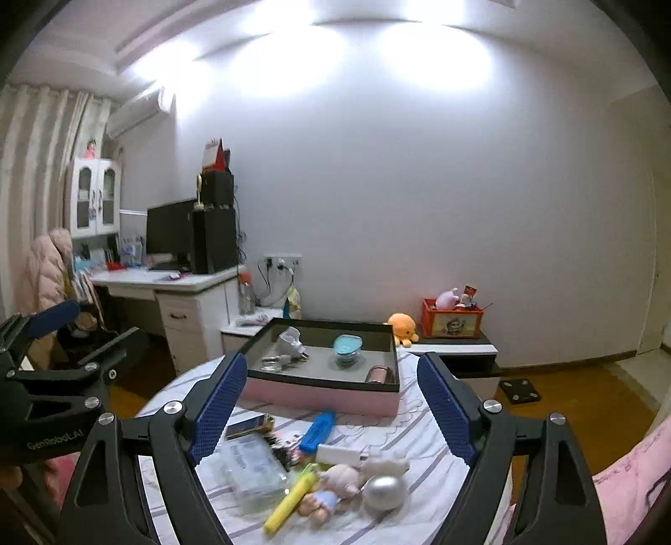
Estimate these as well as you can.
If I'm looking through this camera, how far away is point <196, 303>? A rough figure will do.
1.1 metres

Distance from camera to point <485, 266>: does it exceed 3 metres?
No

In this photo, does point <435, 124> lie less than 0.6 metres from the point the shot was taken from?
No

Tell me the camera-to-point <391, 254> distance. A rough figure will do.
1.4 metres

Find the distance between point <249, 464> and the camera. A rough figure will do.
0.2 metres

